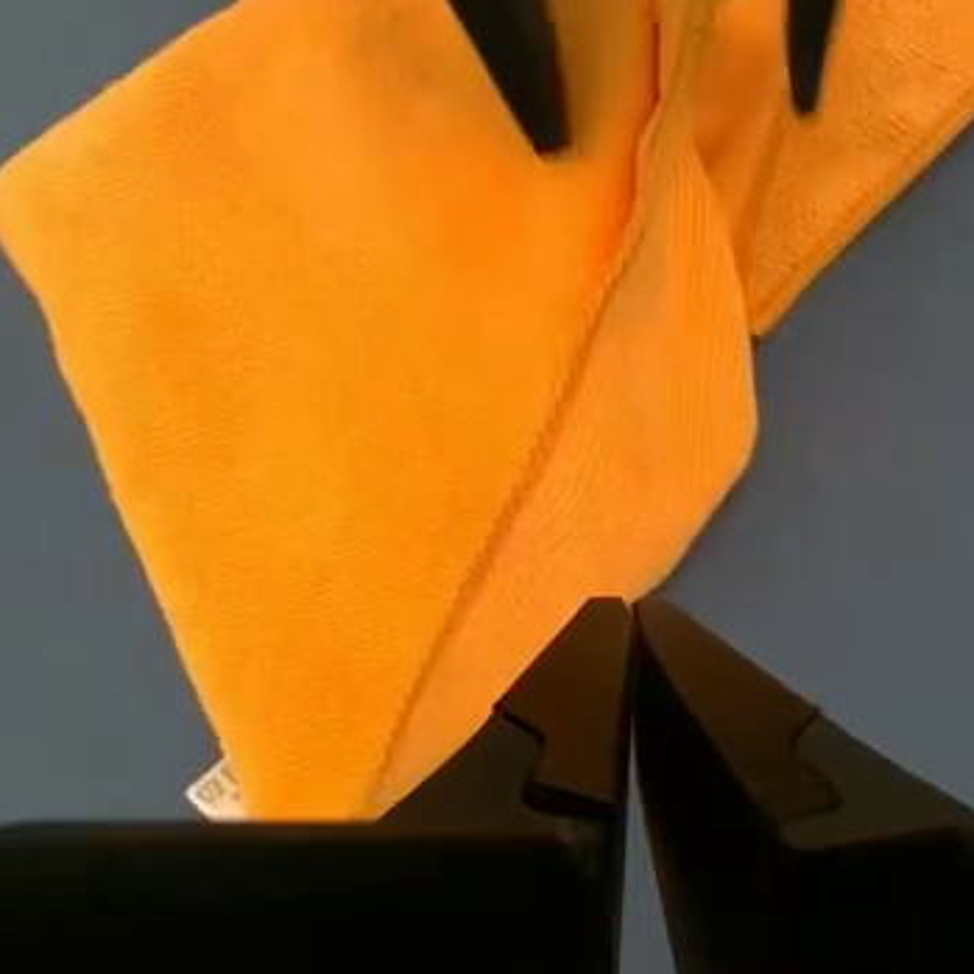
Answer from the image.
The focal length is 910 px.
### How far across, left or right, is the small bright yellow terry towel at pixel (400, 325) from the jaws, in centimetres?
The lateral shift required before the jaws line up with the small bright yellow terry towel at pixel (400, 325) is 4.5 centimetres to the left.

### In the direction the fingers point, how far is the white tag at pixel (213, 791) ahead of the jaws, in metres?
The along-axis distance from the fingertips to the white tag at pixel (213, 791) works out to 0.077 metres.

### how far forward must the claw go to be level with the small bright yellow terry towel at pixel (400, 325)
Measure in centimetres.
The along-axis distance from the fingertips to the small bright yellow terry towel at pixel (400, 325) works out to 12.6 centimetres.

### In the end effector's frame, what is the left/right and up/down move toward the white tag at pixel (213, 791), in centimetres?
The sideways and vertical offset from the gripper's axis to the white tag at pixel (213, 791) is 8.7 centimetres to the left and 8.6 centimetres down.

